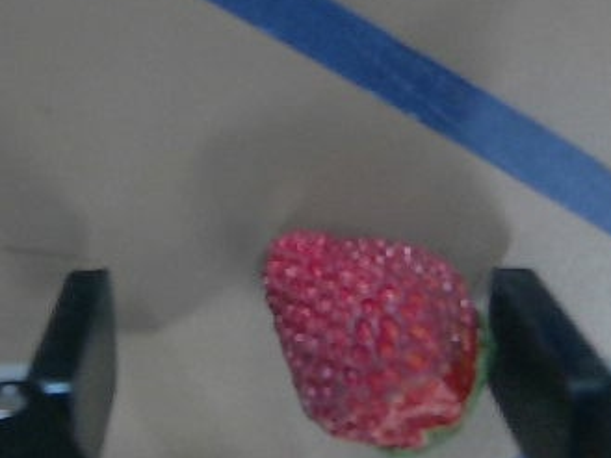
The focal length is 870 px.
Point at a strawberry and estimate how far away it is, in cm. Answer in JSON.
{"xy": [377, 319], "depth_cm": 12.7}
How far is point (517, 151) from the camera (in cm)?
13.8
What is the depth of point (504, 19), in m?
0.128
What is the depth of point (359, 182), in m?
0.142
